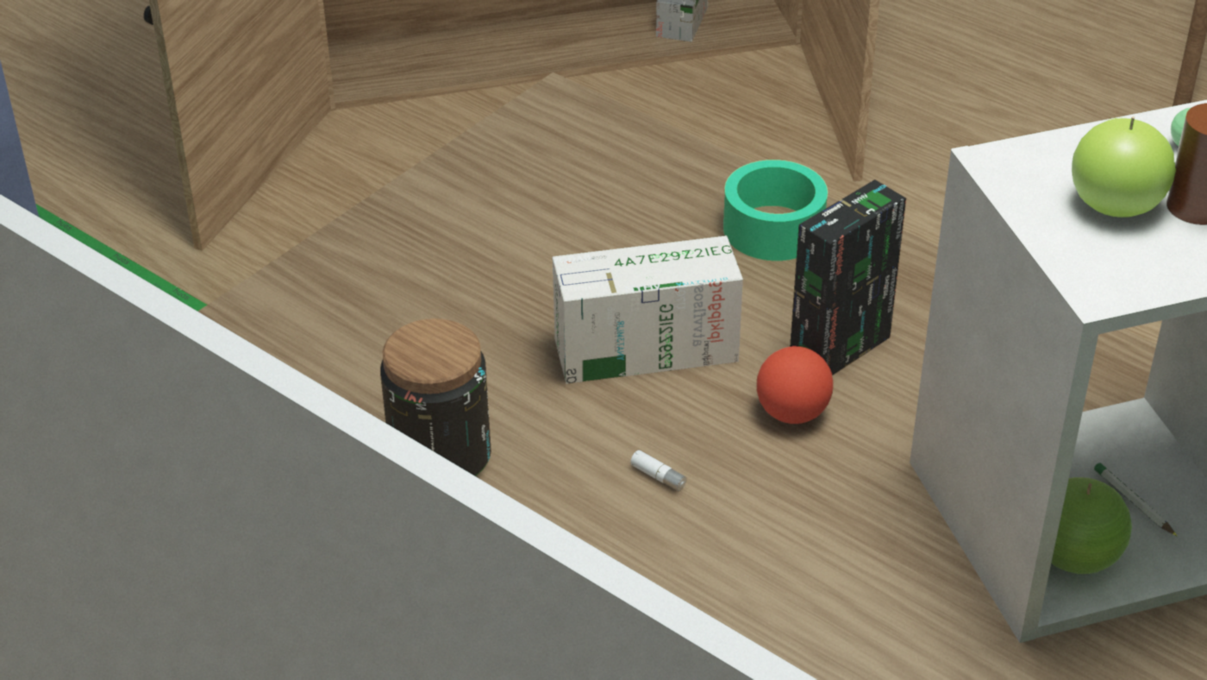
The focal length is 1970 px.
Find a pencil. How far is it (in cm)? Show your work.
Pixel: (1134, 498)
Endpoints: (1095, 464), (1176, 535)
Size in pixels = √((1176 - 1095)² + (535 - 464)²) = 108 px
Physical size ≈ 9.1 cm
Distance = focal length × physical size / size in pixels = 1970 × 9.1 / 108 = 166.0 cm
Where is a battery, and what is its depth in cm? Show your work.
Pixel: (659, 470)
Endpoints: (633, 456), (684, 485)
Size in pixels = √((684 - 633)² + (485 - 456)²) = 59 px
Physical size ≈ 5.2 cm
Distance = focal length × physical size / size in pixels = 1970 × 5.2 / 59 = 173.6 cm
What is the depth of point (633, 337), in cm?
174.1
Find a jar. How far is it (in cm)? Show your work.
Pixel: (439, 390)
Endpoints: (383, 401), (487, 395)
Size in pixels = √((487 - 383)² + (401 - 395)²) = 104 px
Physical size ≈ 8.5 cm
Distance = focal length × physical size / size in pixels = 1970 × 8.5 / 104 = 161.0 cm
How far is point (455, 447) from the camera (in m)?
1.631
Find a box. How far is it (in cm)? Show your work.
Pixel: (847, 275)
Endpoints: (833, 375), (854, 191)
Size in pixels = √((854 - 833)² + (375 - 191)²) = 185 px
Physical size ≈ 17.2 cm
Distance = focal length × physical size / size in pixels = 1970 × 17.2 / 185 = 183.2 cm
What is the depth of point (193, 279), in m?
2.943
